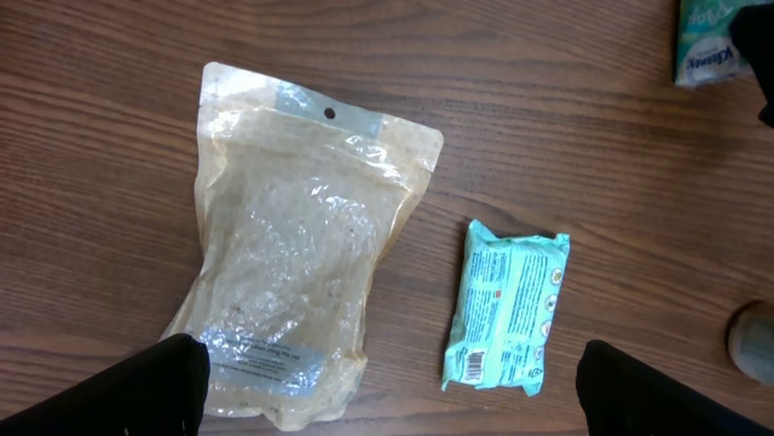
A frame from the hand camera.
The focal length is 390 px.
(1) Tell me the sideways distance I'd have to cover to line up with the teal packet located at (514, 265). Use a full sentence.
Solution: The lateral offset of the teal packet located at (514, 265) from the gripper fingertips is 3.5 inches right.
(2) How far is the teal packet located at (514, 265) in front of your fingers, counting only the gripper's forward direction? Use a full sentence.
Solution: Counting only the direction the gripper points, the teal packet located at (514, 265) is ahead of the jaw tips by 6.4 inches.
